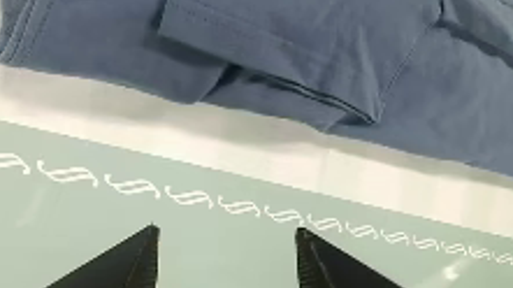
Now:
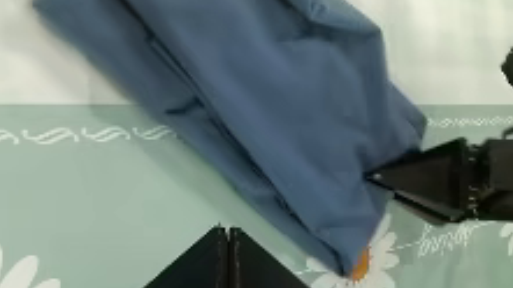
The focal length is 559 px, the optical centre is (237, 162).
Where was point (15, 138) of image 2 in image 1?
[259, 212]
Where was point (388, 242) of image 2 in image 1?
out of view
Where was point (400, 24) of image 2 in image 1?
out of view
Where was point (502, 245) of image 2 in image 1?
out of view
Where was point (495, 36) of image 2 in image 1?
out of view
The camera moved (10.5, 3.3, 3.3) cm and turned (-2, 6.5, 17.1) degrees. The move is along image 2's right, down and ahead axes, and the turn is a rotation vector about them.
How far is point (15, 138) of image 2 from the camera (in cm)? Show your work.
Same point in image 1: (259, 212)
Lens distortion: small
Corrected for the turn = (259, 212) rotated by (2, -6.5, -17.1) degrees = (207, 193)
Parallax in x = 207 - 15 = 192 px
Pixels from centre = 207 - 237 = -30 px
Depth = (focal length * move right - pixels from centre * move ahead) / parallax = (559 * 10.5 - (-30) * 3.3) / 192 = (5869.5 - (-99)) / 192 = 5968.5 / 192 = 31.1 cm
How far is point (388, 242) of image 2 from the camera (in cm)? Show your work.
Same point in image 1: out of view, so can't triangulate
Depth by eye ≈ 50.5 cm
